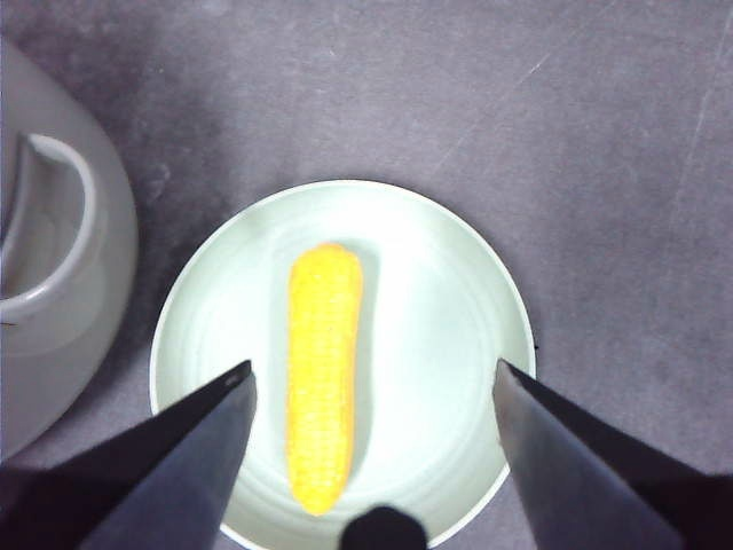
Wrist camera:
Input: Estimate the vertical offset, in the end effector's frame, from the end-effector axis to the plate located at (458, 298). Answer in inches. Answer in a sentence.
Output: The up/down move of the end effector in its own frame that lines it up with the plate located at (458, 298) is 1.9in down.
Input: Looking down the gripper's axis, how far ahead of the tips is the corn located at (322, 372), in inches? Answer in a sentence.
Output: Measured along the approach axis, the fingertips are short of the corn located at (322, 372) by 4.1in.
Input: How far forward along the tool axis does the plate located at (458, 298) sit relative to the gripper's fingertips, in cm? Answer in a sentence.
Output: Measured along the approach axis, the fingertips are short of the plate located at (458, 298) by 15.5cm.
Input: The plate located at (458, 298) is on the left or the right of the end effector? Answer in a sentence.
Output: For alignment with the plate located at (458, 298), the direction of travel is right.
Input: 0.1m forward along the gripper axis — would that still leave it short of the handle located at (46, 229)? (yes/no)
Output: no
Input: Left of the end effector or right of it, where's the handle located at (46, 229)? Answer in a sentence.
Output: Relative to the gripper, the handle located at (46, 229) is on the left.
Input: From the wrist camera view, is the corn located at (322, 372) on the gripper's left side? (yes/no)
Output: yes
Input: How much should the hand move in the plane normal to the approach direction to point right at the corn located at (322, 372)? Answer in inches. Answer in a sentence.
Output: To center the corn located at (322, 372) on the tool axis, the gripper moves 1.0in left and 2.6in down.
